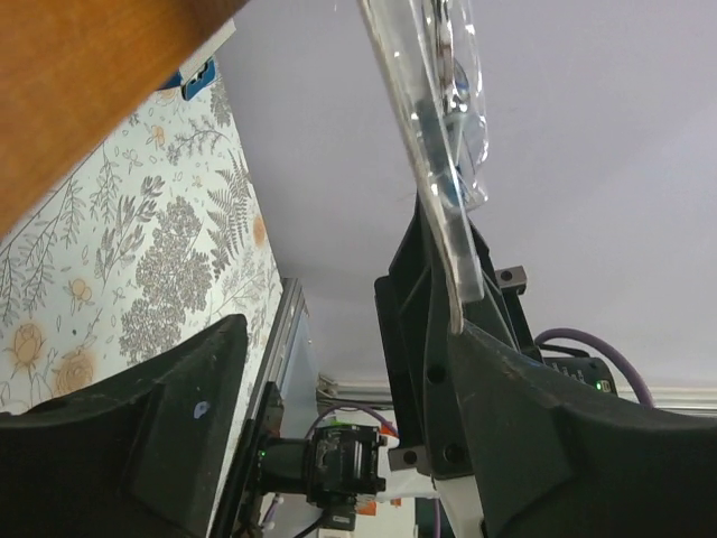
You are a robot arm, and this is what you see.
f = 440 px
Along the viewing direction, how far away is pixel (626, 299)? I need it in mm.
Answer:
Estimated at 673 millimetres.
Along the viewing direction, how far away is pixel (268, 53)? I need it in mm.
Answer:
Estimated at 478 millimetres.
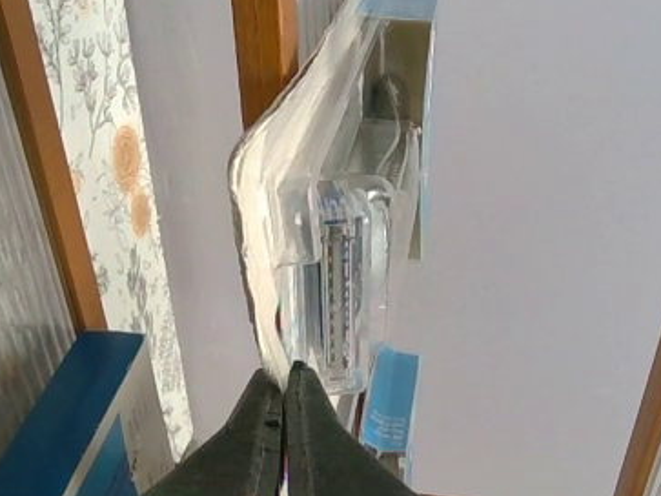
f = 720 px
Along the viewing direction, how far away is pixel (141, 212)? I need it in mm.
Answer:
Estimated at 453 millimetres.
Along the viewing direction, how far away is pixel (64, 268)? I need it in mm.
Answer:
Estimated at 334 millimetres.
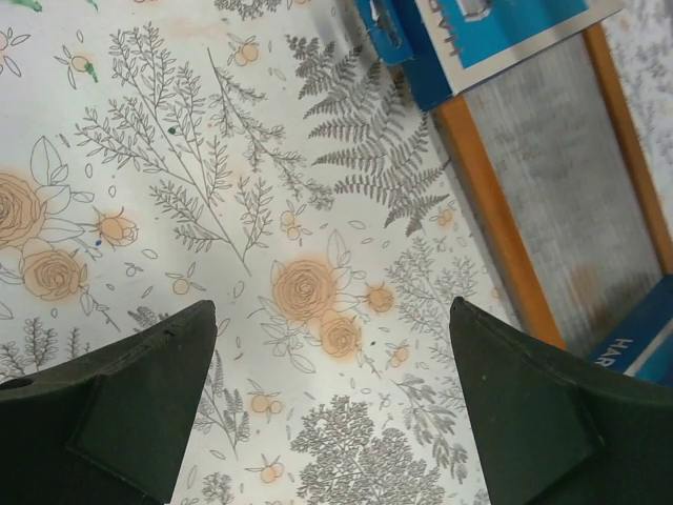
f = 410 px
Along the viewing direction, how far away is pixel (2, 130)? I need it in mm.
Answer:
Estimated at 208 millimetres.
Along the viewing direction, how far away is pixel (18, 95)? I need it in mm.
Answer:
Estimated at 210 millimetres.
